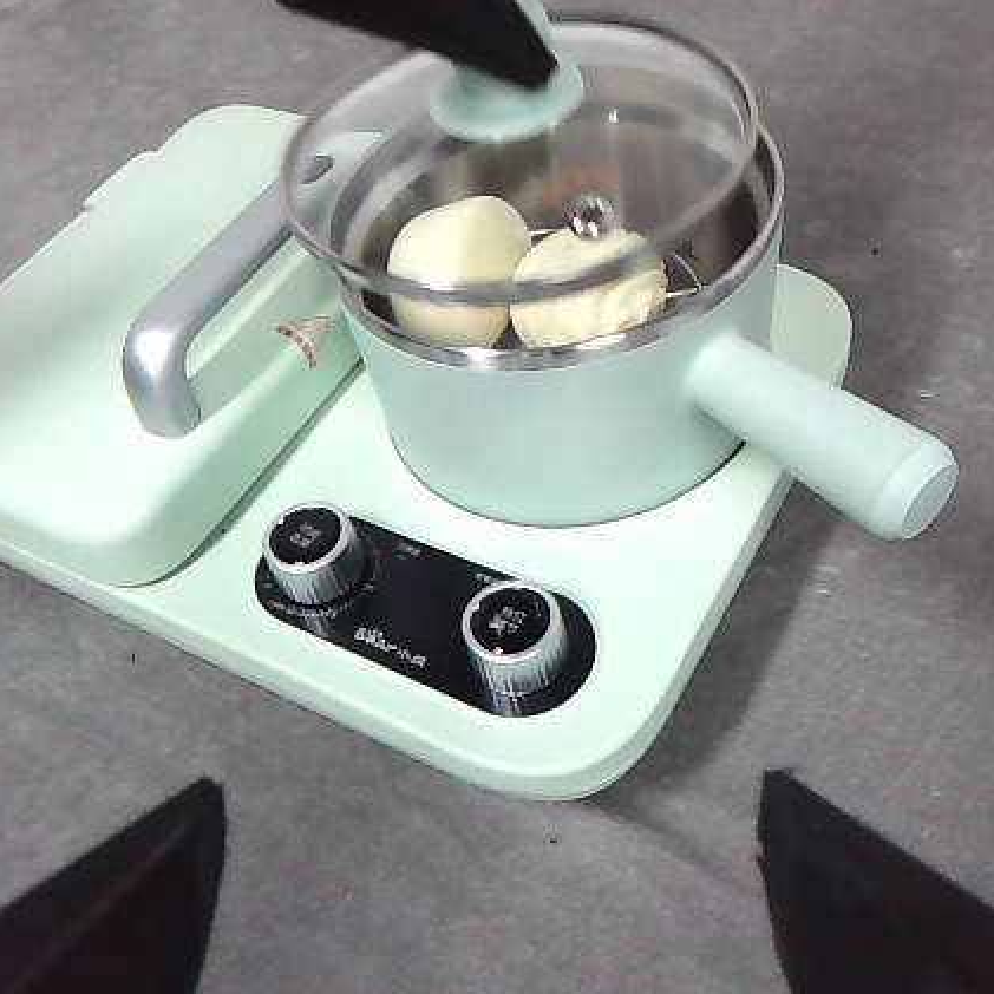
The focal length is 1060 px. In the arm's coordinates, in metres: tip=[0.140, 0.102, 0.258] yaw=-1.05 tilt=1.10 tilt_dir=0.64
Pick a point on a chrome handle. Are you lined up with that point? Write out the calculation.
Chrome handle: at (197, 324)
Spot straight below the gripper: below the picture
Gap right in the picture ≈ -0.131 m
Gap up in the picture ≈ 0.256 m
Picture right, in the arm's axes = (cos(yaw), sin(yaw)) = (cos(-1.05), sin(-1.05)) = (0.498, -0.867)
Picture up, in the arm's axes = (-sin(yaw), cos(yaw)) = (0.867, 0.498)
Move = gap right × picture right + gap up × picture up = -0.131 × (0.498, -0.867) + 0.256 × (0.867, 0.498) = (0.157, 0.241) m
Goal = tip + move = (0.140, 0.102) + (0.157, 0.241) = (0.297, 0.343) m
Length of the move = √(0.157² + 0.241²) = 0.288 m
Lined up (within 0.02 m)? 0.288 ≥ 0.02, so no
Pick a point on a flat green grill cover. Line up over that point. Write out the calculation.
Flat green grill cover: at (93, 374)
Spot straight below the gripper: below the picture
Gap right in the picture ≈ -0.188 m
Gap up in the picture ≈ 0.273 m
Picture right, in the arm's axes = (cos(yaw), sin(yaw)) = (cos(-1.05), sin(-1.05)) = (0.498, -0.867)
Picture up, in the arm's axes = (-sin(yaw), cos(yaw)) = (0.867, 0.498)
Move = gap right × picture right + gap up × picture up = -0.188 × (0.498, -0.867) + 0.273 × (0.867, 0.498) = (0.143, 0.299) m
Goal = tip + move = (0.140, 0.102) + (0.143, 0.299) = (0.283, 0.401) m
Length of the move = √(0.143² + 0.299²) = 0.331 m
Lined up before the move (within 0.02 m)? 0.331 ≥ 0.02, so no
